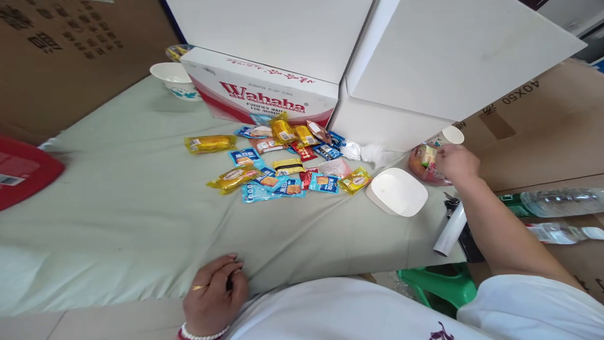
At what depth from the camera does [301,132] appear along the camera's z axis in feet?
1.469

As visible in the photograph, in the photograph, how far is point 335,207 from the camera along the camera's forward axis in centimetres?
40.4

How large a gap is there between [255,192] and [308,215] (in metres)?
0.152

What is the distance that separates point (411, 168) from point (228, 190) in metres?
0.572

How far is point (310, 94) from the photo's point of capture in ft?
1.263

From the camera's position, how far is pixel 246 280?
1.014 ft

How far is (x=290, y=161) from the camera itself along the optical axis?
0.457 metres

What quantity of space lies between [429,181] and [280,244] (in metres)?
0.523

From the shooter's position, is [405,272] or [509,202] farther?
[405,272]

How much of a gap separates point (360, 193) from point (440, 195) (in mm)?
336

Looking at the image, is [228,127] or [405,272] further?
[405,272]

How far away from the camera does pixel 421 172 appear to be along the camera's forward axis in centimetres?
47.2

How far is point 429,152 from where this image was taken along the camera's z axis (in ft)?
1.553

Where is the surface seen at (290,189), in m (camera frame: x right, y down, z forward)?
(-0.026, 0.068, 0.425)

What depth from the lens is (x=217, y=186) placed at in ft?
1.304

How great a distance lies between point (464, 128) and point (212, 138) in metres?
0.934

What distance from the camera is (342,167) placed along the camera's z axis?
441 mm

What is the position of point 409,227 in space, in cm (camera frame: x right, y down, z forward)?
(31.1, 22.3, 39.3)

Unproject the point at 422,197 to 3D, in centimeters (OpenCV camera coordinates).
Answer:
(36.9, 11.1, 40.6)

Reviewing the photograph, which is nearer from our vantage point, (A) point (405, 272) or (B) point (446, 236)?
(B) point (446, 236)

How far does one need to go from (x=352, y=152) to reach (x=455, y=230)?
43.9 cm
